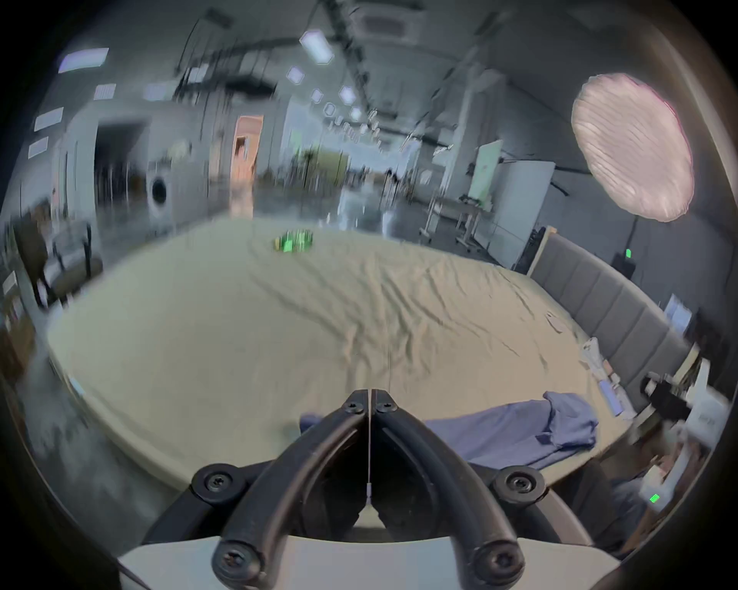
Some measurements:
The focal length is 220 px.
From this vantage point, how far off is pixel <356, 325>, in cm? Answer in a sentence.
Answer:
The camera sees pixel <356, 325> at a depth of 49 centimeters.
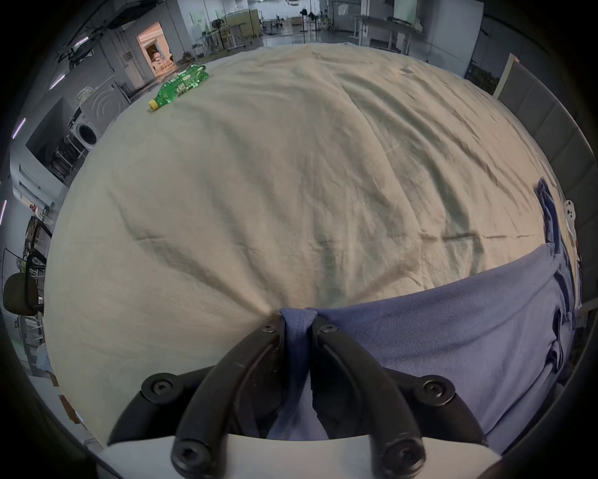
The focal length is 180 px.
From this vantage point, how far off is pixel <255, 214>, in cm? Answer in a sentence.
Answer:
The camera sees pixel <255, 214> at a depth of 13 centimeters.
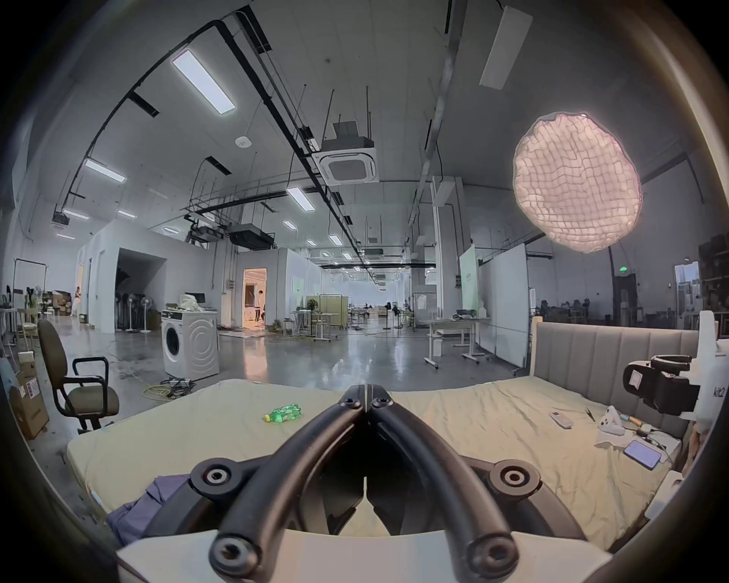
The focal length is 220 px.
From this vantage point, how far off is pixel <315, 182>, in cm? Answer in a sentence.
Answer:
The camera sees pixel <315, 182> at a depth of 424 centimeters.
